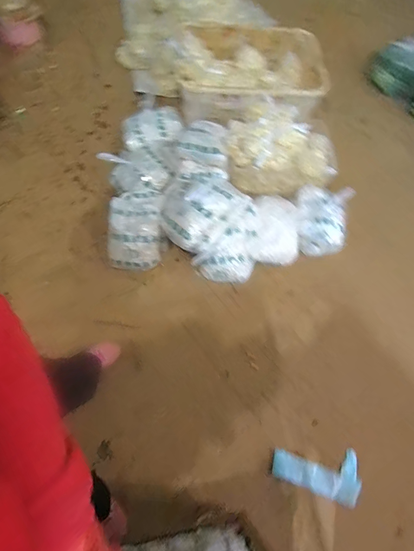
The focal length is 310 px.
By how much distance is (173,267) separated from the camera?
1327mm

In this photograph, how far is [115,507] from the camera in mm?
963

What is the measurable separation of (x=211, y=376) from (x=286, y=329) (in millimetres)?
361

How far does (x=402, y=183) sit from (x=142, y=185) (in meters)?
1.60

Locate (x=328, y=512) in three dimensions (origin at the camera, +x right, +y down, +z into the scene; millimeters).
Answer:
(397, 778, 1026)

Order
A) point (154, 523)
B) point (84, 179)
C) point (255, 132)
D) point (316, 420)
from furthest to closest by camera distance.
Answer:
point (84, 179), point (255, 132), point (316, 420), point (154, 523)

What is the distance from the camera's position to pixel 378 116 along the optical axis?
6.407ft

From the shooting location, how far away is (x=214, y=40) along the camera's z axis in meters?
1.59

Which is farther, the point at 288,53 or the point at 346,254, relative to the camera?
the point at 346,254

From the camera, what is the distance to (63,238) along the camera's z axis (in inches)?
56.18

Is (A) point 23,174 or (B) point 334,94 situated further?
(B) point 334,94

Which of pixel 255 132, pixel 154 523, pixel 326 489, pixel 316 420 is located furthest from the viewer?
pixel 255 132

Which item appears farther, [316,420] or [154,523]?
[316,420]

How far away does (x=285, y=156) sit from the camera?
1362 millimetres

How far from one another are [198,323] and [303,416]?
1.738 feet

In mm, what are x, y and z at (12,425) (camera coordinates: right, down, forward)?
(-156, 120, 251)

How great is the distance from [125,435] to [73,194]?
1086mm

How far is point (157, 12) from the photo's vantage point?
1.84 metres

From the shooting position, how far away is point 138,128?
1462mm

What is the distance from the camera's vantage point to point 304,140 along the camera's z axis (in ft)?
4.53

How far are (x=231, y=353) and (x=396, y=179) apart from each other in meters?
1.59

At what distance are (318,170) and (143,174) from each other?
2.473 ft

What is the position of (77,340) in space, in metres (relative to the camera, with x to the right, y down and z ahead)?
(-0.495, 0.248, 1.197)
